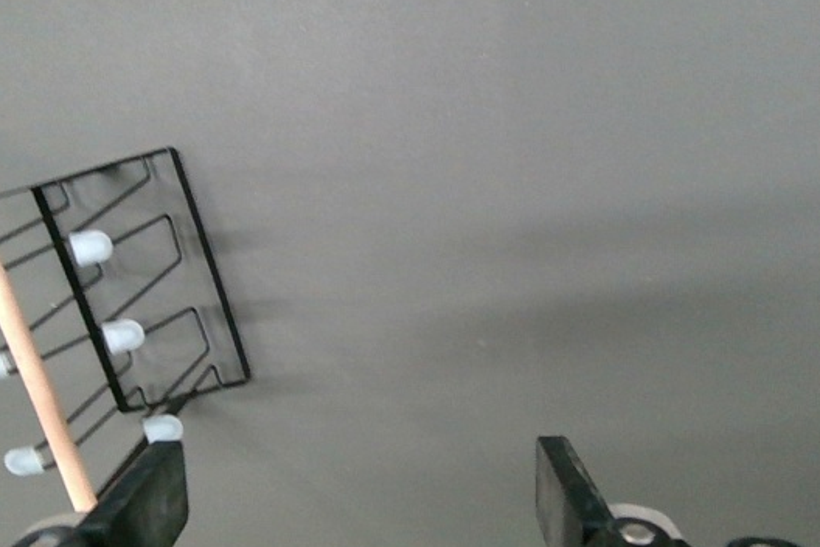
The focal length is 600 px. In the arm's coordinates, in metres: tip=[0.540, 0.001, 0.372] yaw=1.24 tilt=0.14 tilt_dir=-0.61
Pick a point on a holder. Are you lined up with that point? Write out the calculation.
Holder: at (204, 282)
Where the gripper would land: (404, 228)
Offset right in the image: about -0.184 m
Offset up in the image: about -0.047 m
Image right, in the arm's axes = (cos(yaw), sin(yaw)) = (cos(1.24), sin(1.24)) = (0.325, 0.946)
Image up, in the arm's axes = (-sin(yaw), cos(yaw)) = (-0.946, 0.325)
Move = offset right * image right + offset up * image up = -0.184 * (0.325, 0.946) + (-0.047) * (-0.946, 0.325) = (-0.015, -0.189) m
New position = tip + move = (0.540, 0.001) + (-0.015, -0.189) = (0.525, -0.188) m
Length of the move = sqrt((-0.015)^2 + (-0.189)^2) = 0.190 m
Lined up (within 0.02 m)? 0.190 >= 0.02, so no
